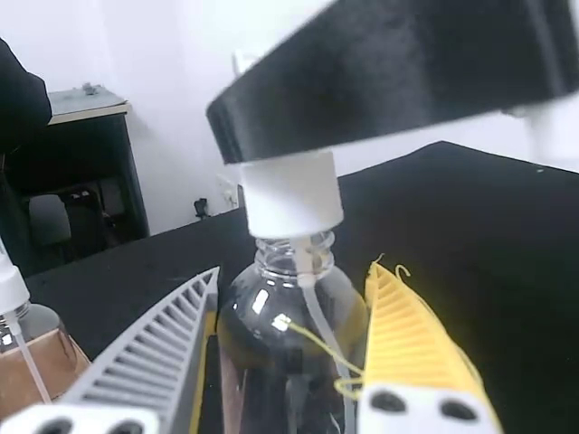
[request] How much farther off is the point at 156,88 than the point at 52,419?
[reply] 1.575 m
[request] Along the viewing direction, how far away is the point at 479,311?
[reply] 0.389 m
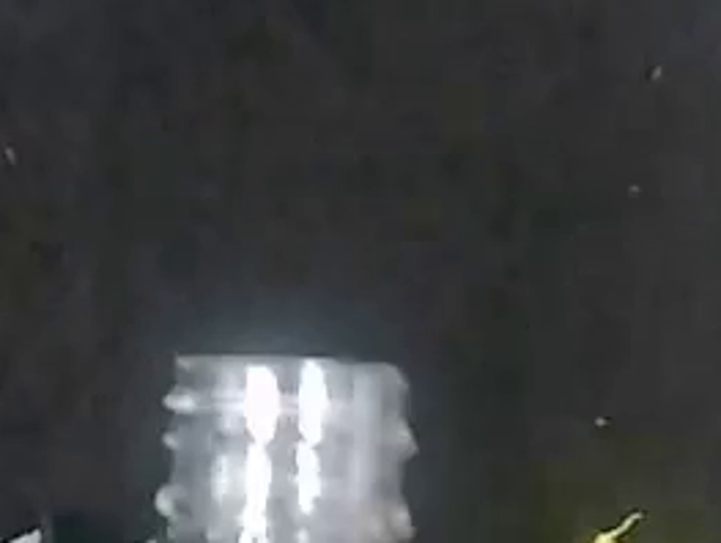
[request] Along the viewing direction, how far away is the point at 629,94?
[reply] 0.138 m
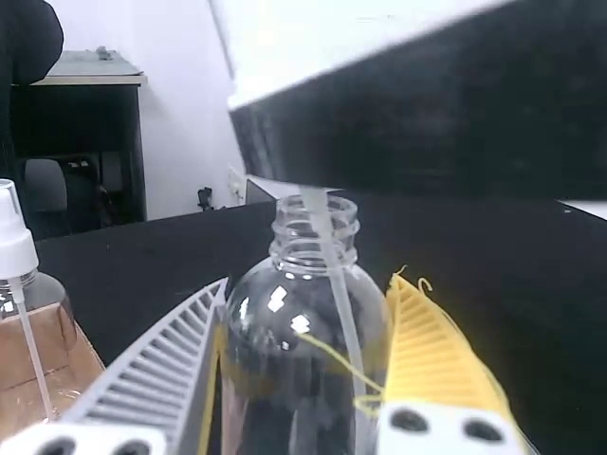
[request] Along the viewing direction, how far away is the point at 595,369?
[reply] 0.372 m
